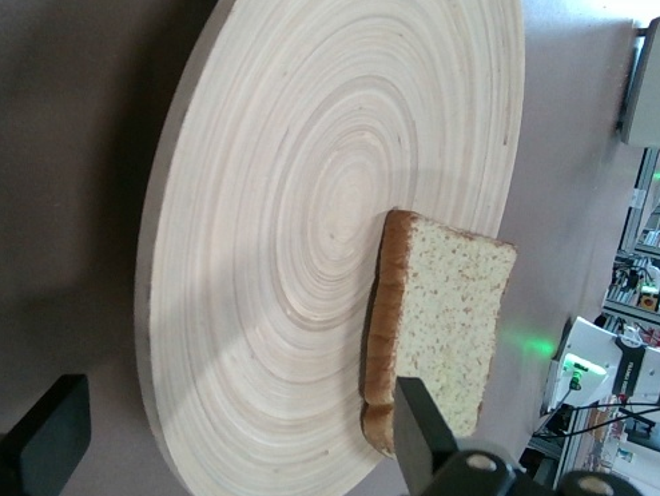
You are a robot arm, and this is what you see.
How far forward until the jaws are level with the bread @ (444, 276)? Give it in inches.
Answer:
5.7 in or so.
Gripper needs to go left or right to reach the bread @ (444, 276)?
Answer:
Right, that's it.
